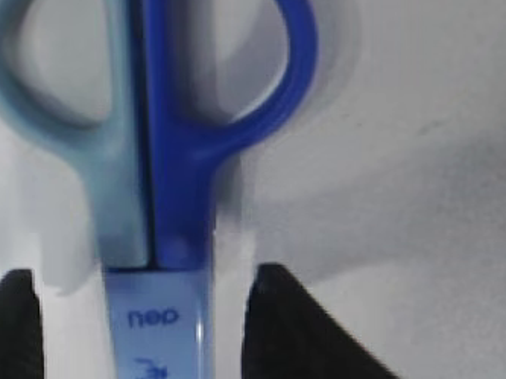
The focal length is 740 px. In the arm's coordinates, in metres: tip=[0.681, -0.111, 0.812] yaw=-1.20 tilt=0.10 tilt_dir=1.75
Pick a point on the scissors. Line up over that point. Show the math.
Scissors: pixel (151, 145)
Where the gripper would land: (139, 275)
Offset right in the picture ≈ 0.001 m
Offset up in the picture ≈ 0.023 m
Picture right, in the arm's axes = (cos(yaw), sin(yaw)) = (cos(-1.20), sin(-1.20)) = (0.362, -0.932)
Picture up, in the arm's axes = (-sin(yaw), cos(yaw)) = (0.932, 0.362)
Move = offset right × picture right + offset up × picture up = 0.001 × (0.362, -0.932) + 0.023 × (0.932, 0.362) = (0.022, 0.007) m
Target = tip + move = (0.681, -0.111) + (0.022, 0.007) = (0.703, -0.104) m
Length of the move = √(0.022² + 0.007²) = 0.023 m
Already lined up (within 0.02 m)? 0.023 ≥ 0.02, so no
